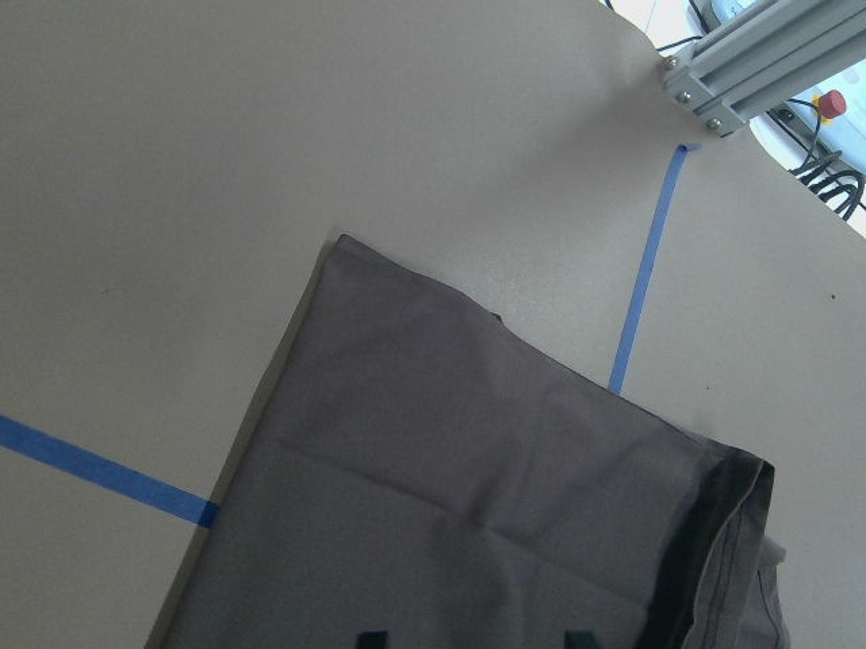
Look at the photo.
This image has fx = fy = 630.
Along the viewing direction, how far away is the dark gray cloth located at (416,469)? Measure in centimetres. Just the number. 31.2
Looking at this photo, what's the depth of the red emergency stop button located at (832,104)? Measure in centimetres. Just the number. 65.2
